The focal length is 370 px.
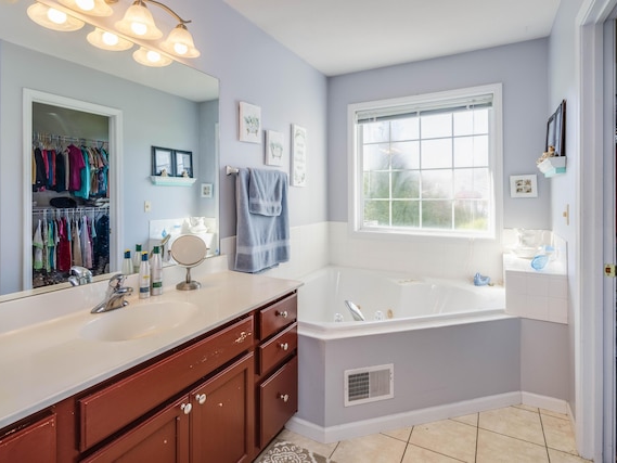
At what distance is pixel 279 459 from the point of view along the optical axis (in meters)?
1.77

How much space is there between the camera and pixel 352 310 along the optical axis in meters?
2.66

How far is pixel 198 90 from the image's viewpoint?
2022 millimetres

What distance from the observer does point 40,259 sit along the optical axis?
1350mm

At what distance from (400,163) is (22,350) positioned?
2993 millimetres

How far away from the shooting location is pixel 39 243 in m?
1.35

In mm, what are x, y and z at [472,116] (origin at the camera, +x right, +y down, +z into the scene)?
(1341, -943, 3079)

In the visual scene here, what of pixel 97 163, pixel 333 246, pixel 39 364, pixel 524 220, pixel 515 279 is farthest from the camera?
pixel 333 246

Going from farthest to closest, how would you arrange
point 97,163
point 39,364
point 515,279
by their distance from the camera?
point 515,279 → point 97,163 → point 39,364

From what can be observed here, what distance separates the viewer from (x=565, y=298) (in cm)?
214

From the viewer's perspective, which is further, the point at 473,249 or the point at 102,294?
the point at 473,249

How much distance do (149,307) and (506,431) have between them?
1956mm

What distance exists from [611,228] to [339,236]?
2.14 meters

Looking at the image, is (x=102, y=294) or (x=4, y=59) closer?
(x=4, y=59)

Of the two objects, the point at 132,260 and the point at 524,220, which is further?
the point at 524,220

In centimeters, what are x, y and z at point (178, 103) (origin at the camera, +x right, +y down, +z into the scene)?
(-68, -67, 194)

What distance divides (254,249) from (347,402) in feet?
3.33

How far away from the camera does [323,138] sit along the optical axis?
137 inches

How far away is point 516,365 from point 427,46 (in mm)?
2311

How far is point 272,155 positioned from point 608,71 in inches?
73.8

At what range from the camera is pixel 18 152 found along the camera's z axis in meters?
1.26

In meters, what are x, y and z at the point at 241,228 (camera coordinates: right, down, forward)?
(-0.41, -0.02, 2.27)

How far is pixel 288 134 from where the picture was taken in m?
2.88
